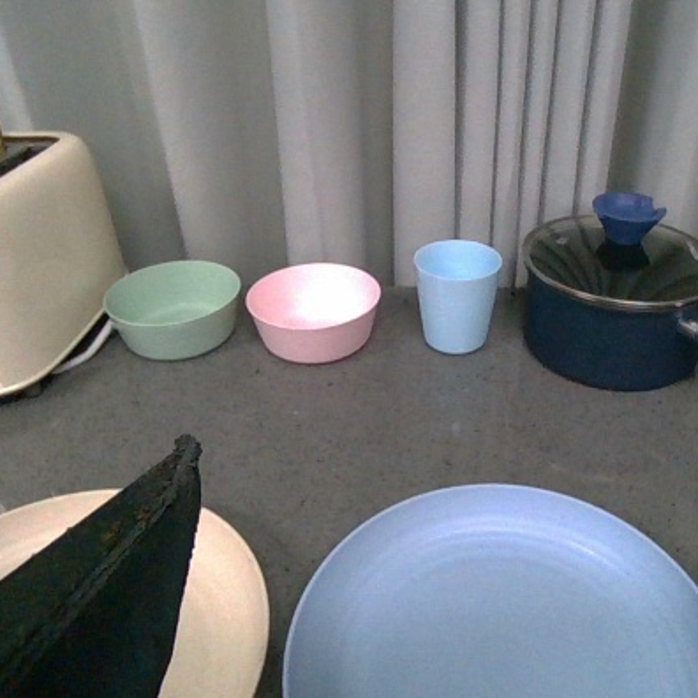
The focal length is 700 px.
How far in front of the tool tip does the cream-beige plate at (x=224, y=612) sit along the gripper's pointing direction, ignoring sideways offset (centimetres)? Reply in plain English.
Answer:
Looking down the gripper's axis, the fingertips are behind the cream-beige plate at (x=224, y=612) by 16.7 cm.
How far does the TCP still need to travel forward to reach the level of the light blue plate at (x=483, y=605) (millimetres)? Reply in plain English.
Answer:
Depth-wise, along the approach, the light blue plate at (x=483, y=605) lies in front of the fingers by 182 mm.
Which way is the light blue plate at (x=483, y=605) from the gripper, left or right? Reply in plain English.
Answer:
To reach the light blue plate at (x=483, y=605), the hand has to go right.
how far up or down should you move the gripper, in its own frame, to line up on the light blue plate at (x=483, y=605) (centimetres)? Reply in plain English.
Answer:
The TCP, moving up or down in the gripper's own frame to center on the light blue plate at (x=483, y=605), needs to go 26.8 cm down.
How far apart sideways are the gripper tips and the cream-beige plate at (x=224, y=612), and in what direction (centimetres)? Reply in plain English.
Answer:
Taken left-right from the claw, the cream-beige plate at (x=224, y=612) is located 11.7 cm to the left.
